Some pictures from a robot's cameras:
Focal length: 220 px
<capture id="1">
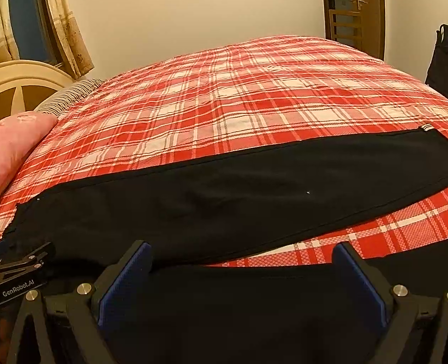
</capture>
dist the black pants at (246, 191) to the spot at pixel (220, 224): 6 cm
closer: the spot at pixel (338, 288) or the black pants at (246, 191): the spot at pixel (338, 288)
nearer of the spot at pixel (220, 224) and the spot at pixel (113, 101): the spot at pixel (220, 224)
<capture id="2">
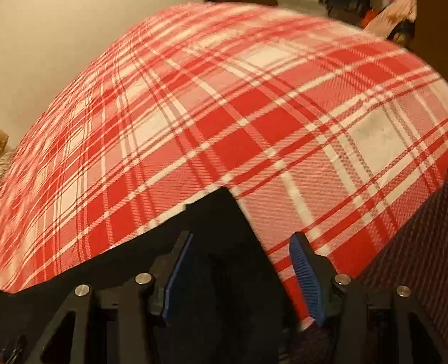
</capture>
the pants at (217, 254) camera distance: 15 cm
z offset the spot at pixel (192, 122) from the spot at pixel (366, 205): 11 cm
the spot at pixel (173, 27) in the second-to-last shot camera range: 160 cm
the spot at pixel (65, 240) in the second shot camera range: 24 cm
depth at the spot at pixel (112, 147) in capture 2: 29 cm
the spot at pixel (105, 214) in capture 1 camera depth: 28 cm
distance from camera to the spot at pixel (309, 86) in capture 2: 20 cm
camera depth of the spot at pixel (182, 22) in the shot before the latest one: 160 cm
